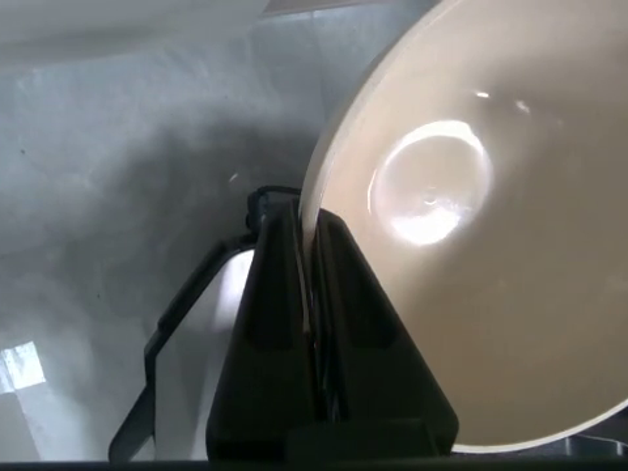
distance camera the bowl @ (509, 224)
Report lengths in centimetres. 20.6
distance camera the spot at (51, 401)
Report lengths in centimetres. 66.1
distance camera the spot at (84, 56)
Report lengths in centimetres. 52.4
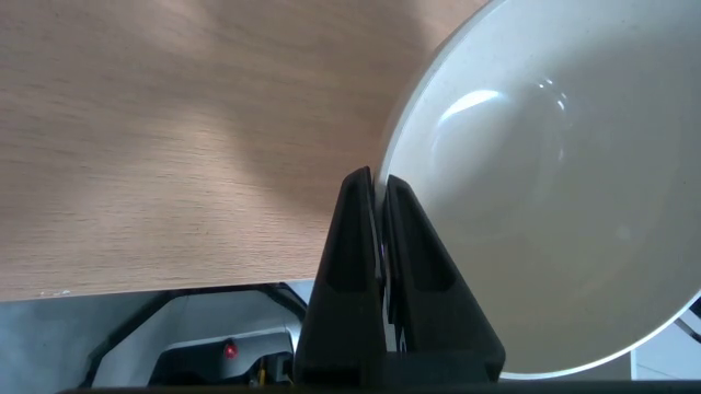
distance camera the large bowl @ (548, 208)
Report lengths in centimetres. 19.6
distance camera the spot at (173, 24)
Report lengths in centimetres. 14.5
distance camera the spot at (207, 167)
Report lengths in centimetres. 15.3
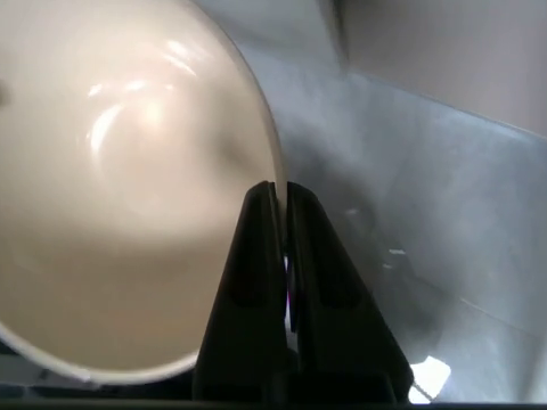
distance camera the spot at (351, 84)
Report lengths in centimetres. 63.4
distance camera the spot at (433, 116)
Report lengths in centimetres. 59.7
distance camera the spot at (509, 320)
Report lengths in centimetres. 58.9
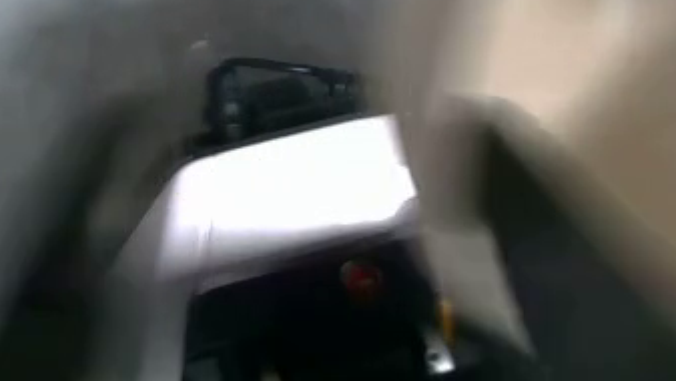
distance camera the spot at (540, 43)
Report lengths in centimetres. 20.8
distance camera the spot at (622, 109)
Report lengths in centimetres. 21.9
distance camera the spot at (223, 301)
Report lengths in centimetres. 46.5
